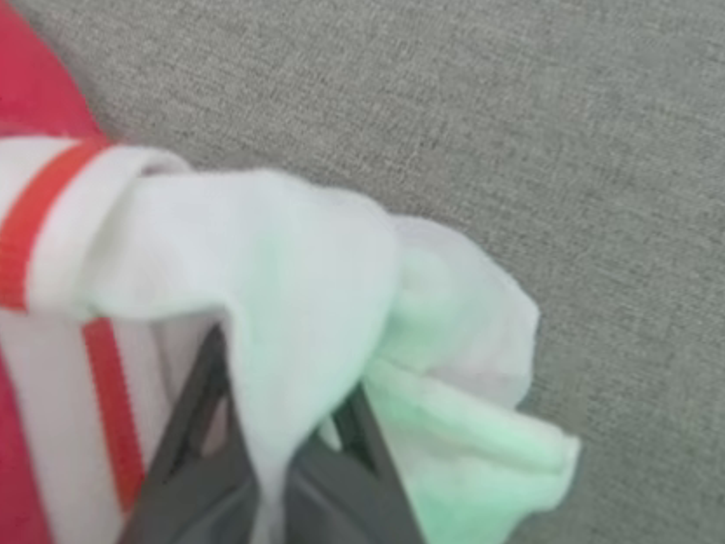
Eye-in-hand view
Tell me the distance between point (514,81) and point (582,194). [millimetres] Roughly is fine. Answer in JSON.
=> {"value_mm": 34}
Can you estimate how far point (593,46) is from point (603,133)? [millimetres] Roughly is fine. Answer in JSON.
=> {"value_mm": 27}
How far does the camera sit from point (666,523)? [millimetres] Roughly is fine. Answer in JSON.
=> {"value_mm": 182}
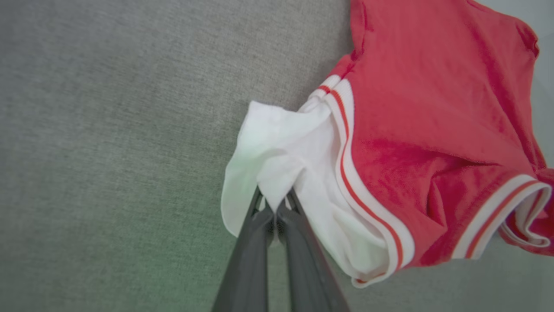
Tell me the distance between point (48,181) and the garment at (433,108). [millimetres] Roughly is fine. Answer in JSON.
=> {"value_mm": 234}
Can you estimate how far point (95,146) is from point (509,193)? [millimetres] Roughly is fine. Answer in JSON.
=> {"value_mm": 243}
How far does the camera sit from the garment at (433,108)? [millimetres] Roughly is fine. Answer in JSON.
=> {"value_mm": 153}
